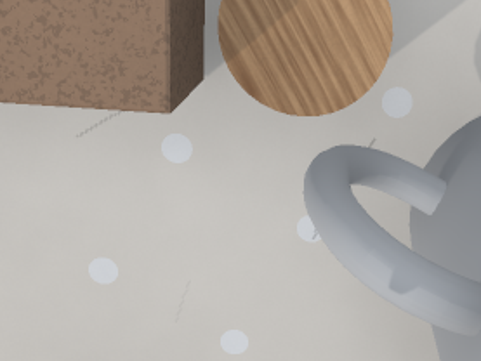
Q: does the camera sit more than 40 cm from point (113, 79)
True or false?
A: false
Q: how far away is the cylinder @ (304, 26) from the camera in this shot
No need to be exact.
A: 19 cm
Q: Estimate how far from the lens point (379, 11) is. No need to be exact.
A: 19 cm
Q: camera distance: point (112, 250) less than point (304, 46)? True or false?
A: false
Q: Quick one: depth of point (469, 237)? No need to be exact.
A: 16 cm
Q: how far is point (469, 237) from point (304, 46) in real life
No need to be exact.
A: 7 cm
